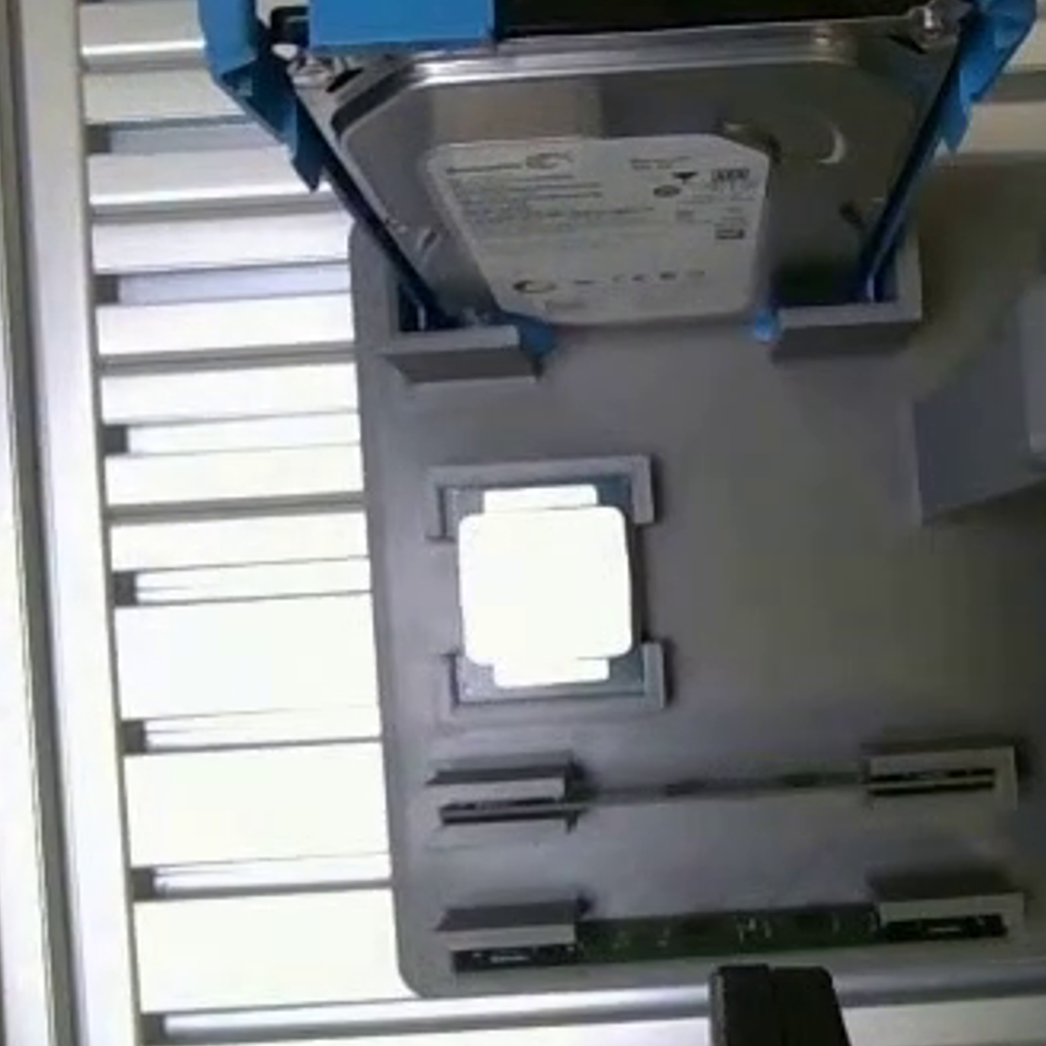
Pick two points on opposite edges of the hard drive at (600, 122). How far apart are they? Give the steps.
Physical size ≈ 11.0 cm
Edge pixels: (281, 140), (972, 103)
Apparent size = sqrt((972 - 281)^2 + (140 - 103)^2) = 692 px
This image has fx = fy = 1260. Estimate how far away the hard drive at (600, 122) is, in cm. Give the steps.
Depth = focal length * physical size / apparent size = 1260 * 11.0 / 692 = 20.0 cm
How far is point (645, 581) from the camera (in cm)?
32.6
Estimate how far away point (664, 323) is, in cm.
32.5
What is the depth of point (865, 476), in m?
0.326
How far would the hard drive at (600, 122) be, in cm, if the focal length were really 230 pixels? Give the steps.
Depth = focal length * physical size / apparent size = 230 * 11.0 / 692 = 3.7 cm
